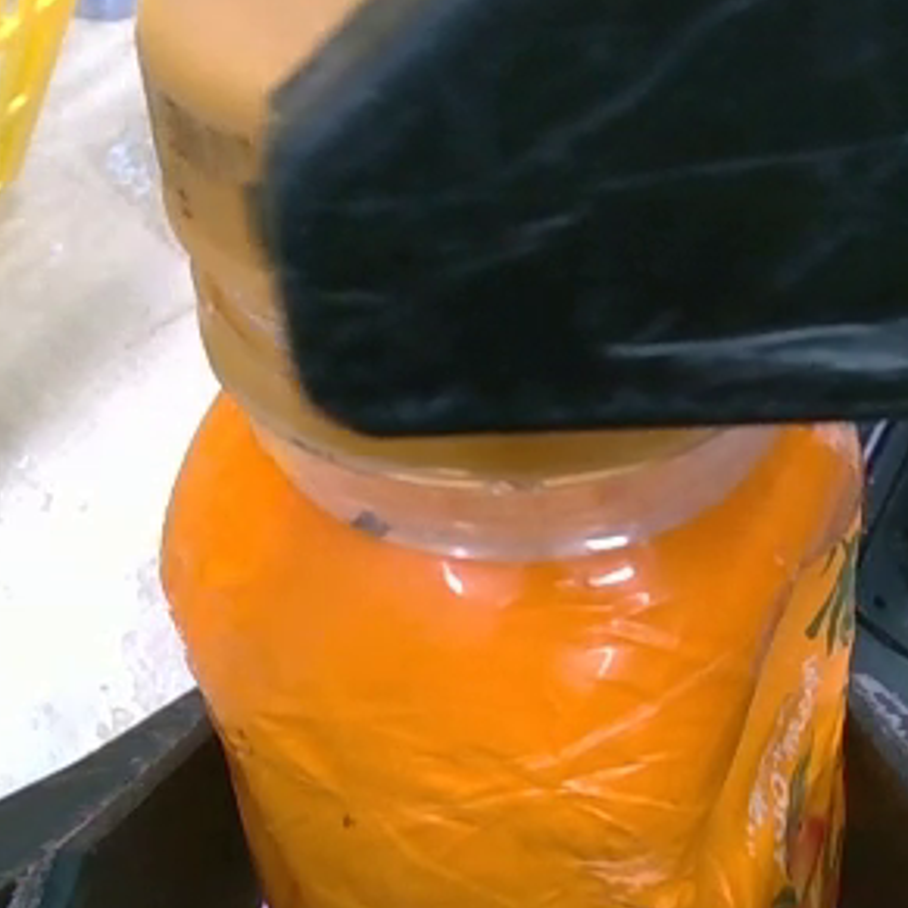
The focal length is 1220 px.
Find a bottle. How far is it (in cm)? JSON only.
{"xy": [525, 681], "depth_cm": 7.9}
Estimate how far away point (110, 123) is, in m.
0.461
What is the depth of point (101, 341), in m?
0.430
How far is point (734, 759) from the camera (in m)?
0.087
